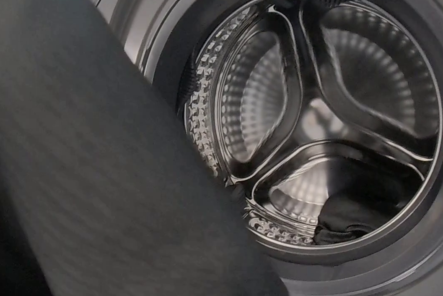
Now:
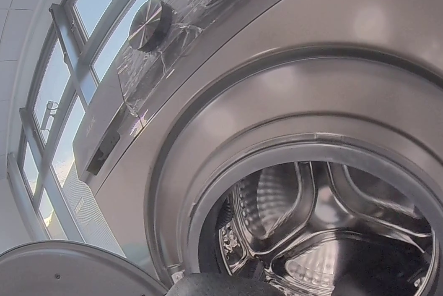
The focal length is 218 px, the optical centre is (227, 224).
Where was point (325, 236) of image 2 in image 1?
[313, 152]
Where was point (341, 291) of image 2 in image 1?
[331, 204]
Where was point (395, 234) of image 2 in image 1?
[390, 152]
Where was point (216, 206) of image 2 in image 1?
[171, 51]
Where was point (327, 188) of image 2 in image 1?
[317, 99]
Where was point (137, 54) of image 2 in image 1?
out of view
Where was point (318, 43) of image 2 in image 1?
out of view
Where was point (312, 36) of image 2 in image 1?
out of view
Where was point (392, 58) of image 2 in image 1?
out of view
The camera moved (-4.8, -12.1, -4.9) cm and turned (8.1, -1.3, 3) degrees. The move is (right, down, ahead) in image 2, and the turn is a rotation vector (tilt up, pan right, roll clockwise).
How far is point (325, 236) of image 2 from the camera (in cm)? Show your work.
Same point in image 1: (313, 152)
Lens distortion: too large to triangulate
Estimated depth ≈ 47.5 cm
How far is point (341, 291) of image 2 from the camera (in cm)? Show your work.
Same point in image 1: (331, 204)
Lens distortion: too large to triangulate
Estimated depth ≈ 38.2 cm
